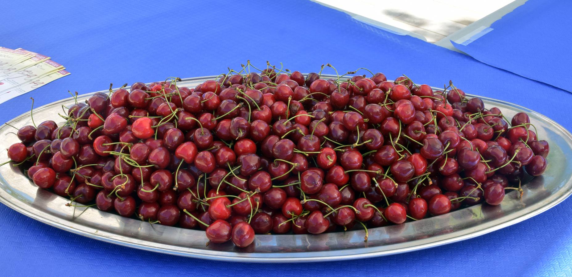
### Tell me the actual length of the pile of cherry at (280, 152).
0.610m.

